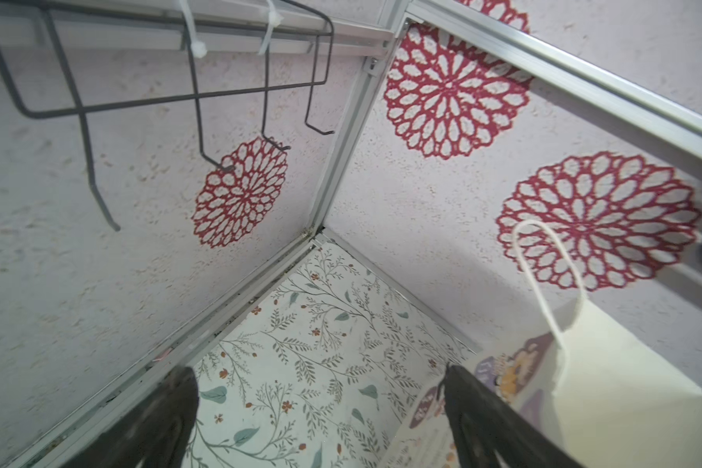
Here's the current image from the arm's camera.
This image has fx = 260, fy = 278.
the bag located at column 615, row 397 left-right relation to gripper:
right
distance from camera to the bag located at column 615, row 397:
26.2cm
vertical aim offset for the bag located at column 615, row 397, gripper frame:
down 16.8cm
